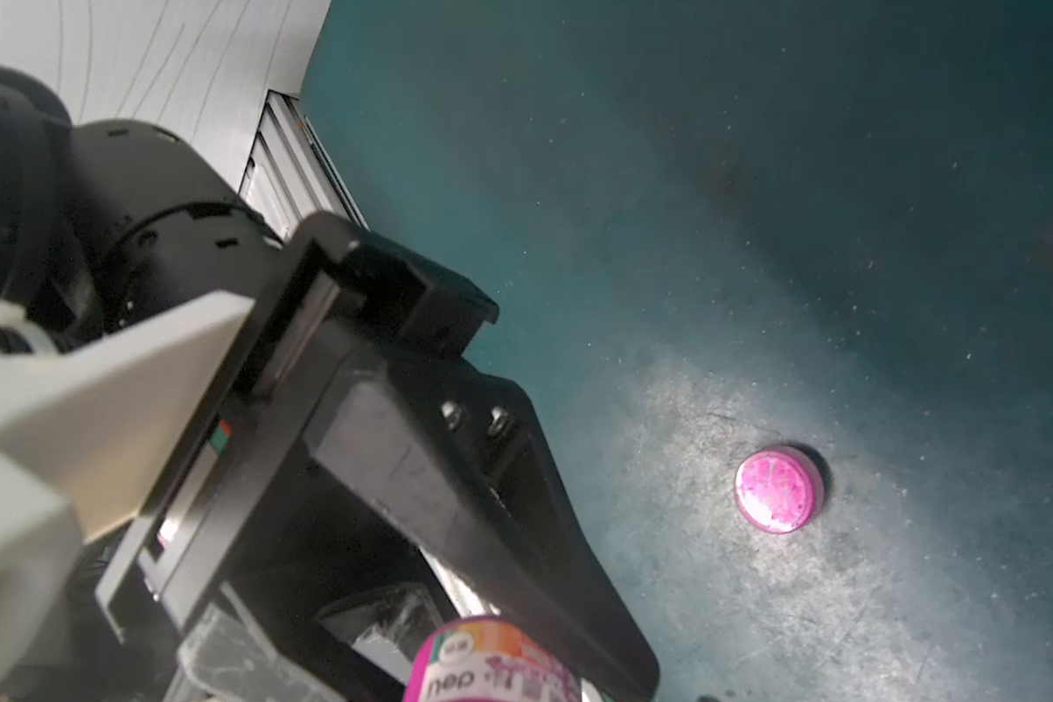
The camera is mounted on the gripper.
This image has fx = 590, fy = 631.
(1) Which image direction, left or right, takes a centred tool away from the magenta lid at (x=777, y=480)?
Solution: Left.
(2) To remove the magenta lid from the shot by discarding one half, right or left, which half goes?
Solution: Right.
